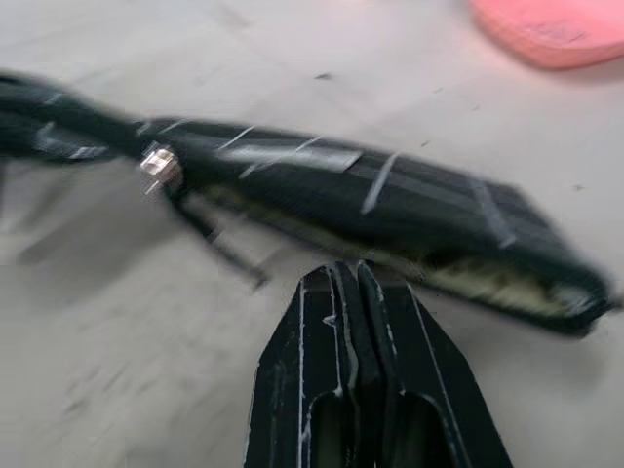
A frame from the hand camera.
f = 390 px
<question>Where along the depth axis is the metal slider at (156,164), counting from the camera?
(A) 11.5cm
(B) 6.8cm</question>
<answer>A</answer>
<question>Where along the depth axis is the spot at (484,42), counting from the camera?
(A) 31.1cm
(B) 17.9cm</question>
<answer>A</answer>
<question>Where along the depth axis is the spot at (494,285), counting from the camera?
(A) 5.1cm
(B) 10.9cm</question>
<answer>B</answer>
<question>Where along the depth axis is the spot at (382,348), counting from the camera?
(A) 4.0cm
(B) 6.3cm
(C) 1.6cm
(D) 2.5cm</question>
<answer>B</answer>
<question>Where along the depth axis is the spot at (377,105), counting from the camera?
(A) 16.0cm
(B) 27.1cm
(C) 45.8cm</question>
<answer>B</answer>
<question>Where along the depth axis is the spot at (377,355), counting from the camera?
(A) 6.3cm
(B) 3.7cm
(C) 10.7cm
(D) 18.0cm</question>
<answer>A</answer>
